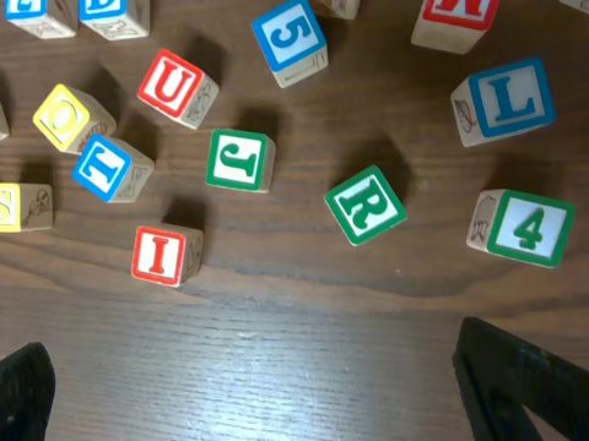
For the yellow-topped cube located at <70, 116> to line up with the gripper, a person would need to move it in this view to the right.
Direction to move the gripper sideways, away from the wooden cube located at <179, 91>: right.
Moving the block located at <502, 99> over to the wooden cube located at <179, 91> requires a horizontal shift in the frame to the left.
